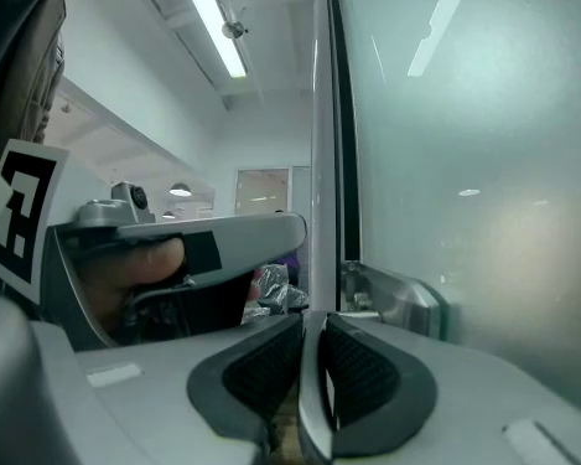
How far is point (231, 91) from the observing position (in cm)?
268.0

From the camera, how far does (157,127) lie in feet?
6.222

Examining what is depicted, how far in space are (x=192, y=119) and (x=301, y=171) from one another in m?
1.892

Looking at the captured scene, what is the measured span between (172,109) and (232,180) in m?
1.492

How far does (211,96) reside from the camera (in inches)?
102.43

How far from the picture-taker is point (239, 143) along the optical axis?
3160mm

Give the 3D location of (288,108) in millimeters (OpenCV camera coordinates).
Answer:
(-102, -2171, 2940)

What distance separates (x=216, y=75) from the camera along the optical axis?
2289 millimetres

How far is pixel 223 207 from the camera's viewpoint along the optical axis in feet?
10.962

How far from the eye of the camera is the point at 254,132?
10.160 feet

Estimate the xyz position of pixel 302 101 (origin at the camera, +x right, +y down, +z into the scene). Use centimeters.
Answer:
(15.3, -231.4, 288.7)

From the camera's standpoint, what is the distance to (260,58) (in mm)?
2030

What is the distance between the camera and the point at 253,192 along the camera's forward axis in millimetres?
3318

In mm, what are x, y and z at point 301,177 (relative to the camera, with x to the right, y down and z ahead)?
(175, -919, 3076)
